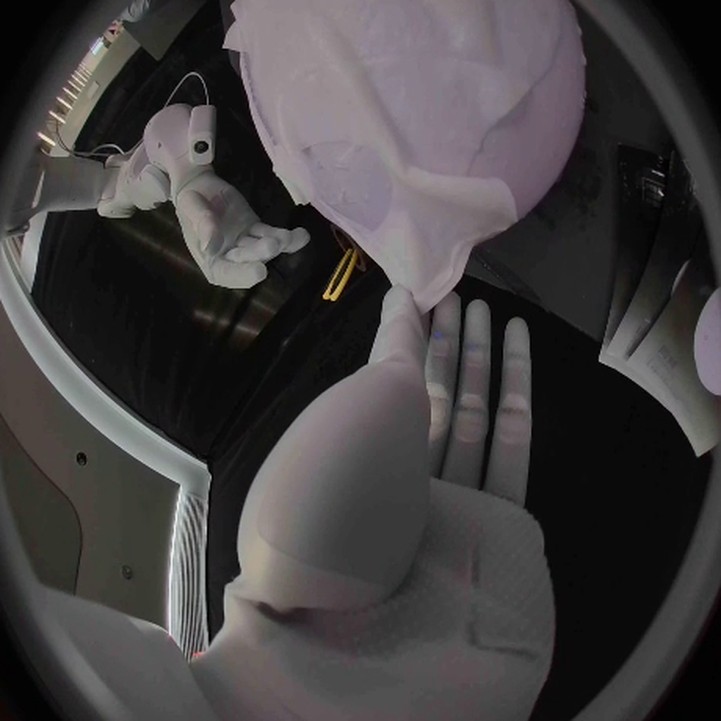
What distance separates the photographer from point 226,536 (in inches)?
34.18

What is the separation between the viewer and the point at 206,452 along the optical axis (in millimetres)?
1314

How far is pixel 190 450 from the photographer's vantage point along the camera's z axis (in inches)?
48.14

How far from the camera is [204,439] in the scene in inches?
49.73

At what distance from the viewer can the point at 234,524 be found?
0.87 m

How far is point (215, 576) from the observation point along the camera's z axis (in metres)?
0.78

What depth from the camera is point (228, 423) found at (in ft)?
4.23

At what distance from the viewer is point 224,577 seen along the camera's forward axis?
2.433 feet

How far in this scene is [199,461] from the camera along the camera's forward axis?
1.24 meters
